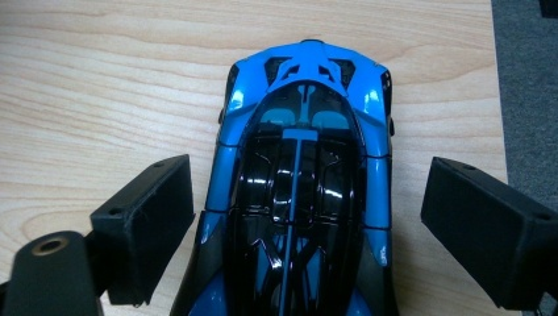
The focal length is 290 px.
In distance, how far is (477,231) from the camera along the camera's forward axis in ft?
0.233

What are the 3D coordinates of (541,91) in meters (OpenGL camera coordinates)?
(0.763, 0.191, -0.824)

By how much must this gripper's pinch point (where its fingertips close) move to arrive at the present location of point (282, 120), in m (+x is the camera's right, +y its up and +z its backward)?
(-0.008, 0.018, 0.025)

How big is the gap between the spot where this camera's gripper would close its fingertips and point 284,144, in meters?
0.031

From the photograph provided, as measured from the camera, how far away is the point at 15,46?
0.575ft

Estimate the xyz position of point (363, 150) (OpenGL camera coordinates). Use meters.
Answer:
(0.025, 0.002, -0.082)

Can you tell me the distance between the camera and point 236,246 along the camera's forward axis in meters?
0.079

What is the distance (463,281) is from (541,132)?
94.0cm

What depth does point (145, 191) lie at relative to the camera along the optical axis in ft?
0.224

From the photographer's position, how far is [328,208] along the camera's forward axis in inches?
3.11

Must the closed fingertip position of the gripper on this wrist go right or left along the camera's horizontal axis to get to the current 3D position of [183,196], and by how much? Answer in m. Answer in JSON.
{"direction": "left", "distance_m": 0.038}

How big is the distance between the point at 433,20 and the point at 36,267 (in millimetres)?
190

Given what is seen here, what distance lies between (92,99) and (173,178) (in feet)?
0.355

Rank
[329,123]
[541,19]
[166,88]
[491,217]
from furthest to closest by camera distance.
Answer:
[541,19] → [166,88] → [329,123] → [491,217]

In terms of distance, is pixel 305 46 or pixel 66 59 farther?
pixel 66 59

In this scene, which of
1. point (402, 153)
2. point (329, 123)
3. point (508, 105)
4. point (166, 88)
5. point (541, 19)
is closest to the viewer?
point (329, 123)

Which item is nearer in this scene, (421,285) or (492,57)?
(421,285)

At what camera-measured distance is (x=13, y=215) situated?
0.422 feet

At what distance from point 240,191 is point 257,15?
12.7 cm

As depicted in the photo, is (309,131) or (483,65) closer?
(309,131)

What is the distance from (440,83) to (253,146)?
0.346 feet

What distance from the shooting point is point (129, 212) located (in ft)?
0.199

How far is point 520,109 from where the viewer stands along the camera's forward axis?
805 mm

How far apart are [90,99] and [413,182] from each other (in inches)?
6.57

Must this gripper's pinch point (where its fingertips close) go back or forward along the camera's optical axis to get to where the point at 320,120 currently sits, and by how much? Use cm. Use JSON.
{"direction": "back", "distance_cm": 2.5}

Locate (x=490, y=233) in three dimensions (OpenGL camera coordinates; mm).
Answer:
(50, -18, -67)

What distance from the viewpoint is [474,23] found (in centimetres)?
15.2
